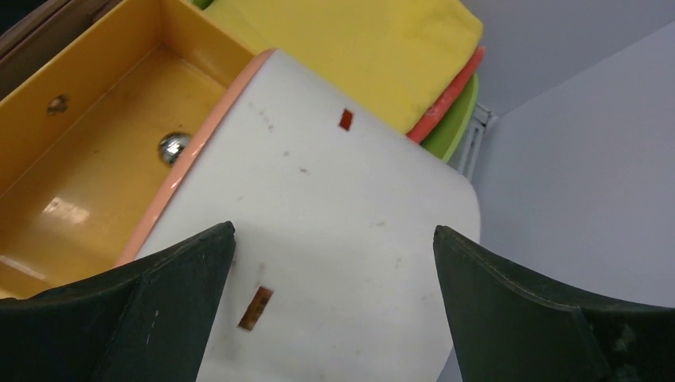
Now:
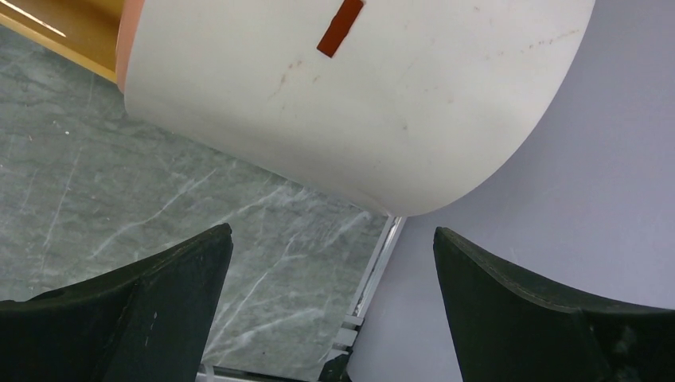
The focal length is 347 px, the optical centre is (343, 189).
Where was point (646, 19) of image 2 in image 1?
[586, 201]
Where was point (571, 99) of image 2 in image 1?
[545, 266]
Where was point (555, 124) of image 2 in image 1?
hidden
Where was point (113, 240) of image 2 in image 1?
out of view
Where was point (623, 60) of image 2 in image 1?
[578, 233]
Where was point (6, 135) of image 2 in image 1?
hidden
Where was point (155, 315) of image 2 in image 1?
on the gripper
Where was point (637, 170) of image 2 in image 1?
hidden
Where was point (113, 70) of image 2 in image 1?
hidden
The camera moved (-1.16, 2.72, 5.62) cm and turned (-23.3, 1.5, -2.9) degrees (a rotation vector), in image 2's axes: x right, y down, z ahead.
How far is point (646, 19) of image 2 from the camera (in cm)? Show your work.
Same point in image 1: (586, 201)
Lens distortion: small
Without the rotation = (586, 201) rotated by (23.3, -1.5, 2.9) degrees = (590, 68)
Disparity in x = 590 - 646 = -56 px
Pixels from centre = 590 - 343 = 247 px
Depth = (focal length × move right - pixels from centre × move ahead) / disparity = (347 × (-1.16) - 247 × 5.62) / (-56) = (-402.52 - 1388.14) / (-56) = -1790.66 / (-56) = 32.0 cm
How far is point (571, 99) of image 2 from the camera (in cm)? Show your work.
Same point in image 1: (545, 266)
Lens distortion: small
Without the rotation = (545, 266) rotated by (23.3, -1.5, 2.9) degrees = (530, 133)
Disparity in x = 530 - 571 = -41 px
Pixels from centre = 530 - 343 = 187 px
Depth = (focal length × move right - pixels from centre × move ahead) / disparity = (347 × (-1.16) - 187 × 5.62) / (-41) = (-402.52 - 1050.94) / (-41) = -1453.46 / (-41) = 35.5 cm
